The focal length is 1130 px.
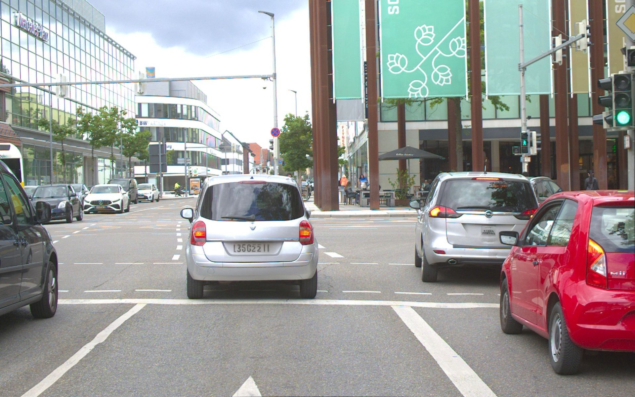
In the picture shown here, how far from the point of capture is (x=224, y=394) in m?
8.00

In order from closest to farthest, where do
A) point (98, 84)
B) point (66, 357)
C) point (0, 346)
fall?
point (66, 357)
point (0, 346)
point (98, 84)

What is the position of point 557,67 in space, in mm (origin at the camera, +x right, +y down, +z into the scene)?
(10160, -5308, 47625)

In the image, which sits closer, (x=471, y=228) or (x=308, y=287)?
(x=308, y=287)

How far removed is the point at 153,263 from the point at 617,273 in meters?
13.0

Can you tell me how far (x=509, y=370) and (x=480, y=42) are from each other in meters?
39.6

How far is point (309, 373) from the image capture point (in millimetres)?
9017

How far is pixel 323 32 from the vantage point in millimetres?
54854

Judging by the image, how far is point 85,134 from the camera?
256 ft

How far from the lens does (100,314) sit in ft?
42.2

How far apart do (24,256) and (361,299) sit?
16.8 feet

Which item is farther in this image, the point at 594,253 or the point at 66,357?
the point at 66,357

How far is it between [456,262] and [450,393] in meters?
8.16

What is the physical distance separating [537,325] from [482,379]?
1.35 meters

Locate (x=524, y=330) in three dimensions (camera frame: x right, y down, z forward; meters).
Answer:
(2.06, 1.33, 11.14)

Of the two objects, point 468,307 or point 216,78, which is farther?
point 216,78

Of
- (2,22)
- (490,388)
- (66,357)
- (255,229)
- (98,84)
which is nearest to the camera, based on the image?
(490,388)

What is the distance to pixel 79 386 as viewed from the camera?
27.3 ft

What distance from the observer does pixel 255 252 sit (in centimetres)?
1353

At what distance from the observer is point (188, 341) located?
10738mm

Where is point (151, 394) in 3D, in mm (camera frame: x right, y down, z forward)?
(-1166, 1416, 8074)

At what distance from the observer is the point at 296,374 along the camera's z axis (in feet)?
29.4

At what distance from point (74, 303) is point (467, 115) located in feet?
136
